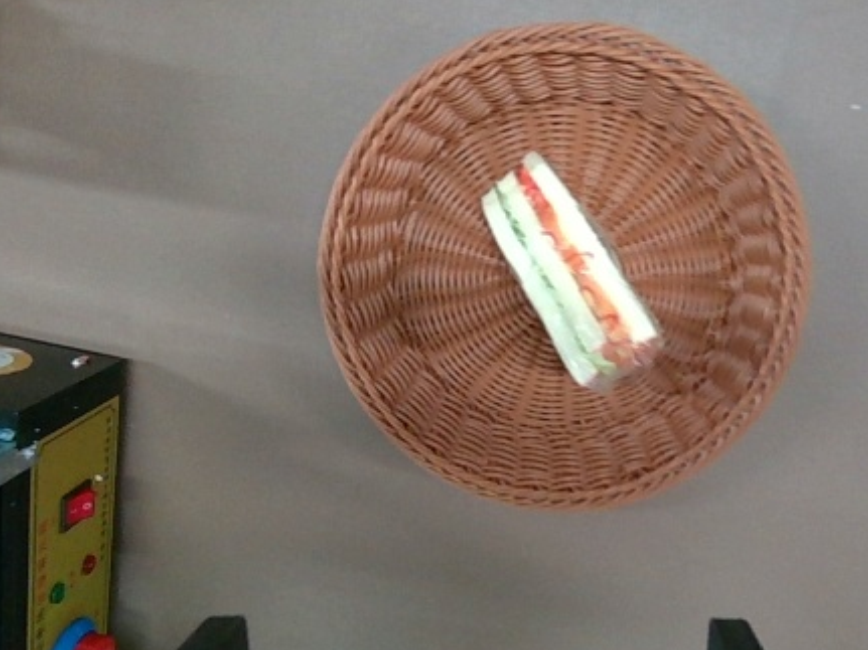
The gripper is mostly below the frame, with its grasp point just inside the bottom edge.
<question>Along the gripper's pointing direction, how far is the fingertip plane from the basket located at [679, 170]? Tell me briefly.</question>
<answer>349 millimeters ahead.</answer>
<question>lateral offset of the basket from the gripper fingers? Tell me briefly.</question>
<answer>Something like 99 millimeters right.</answer>
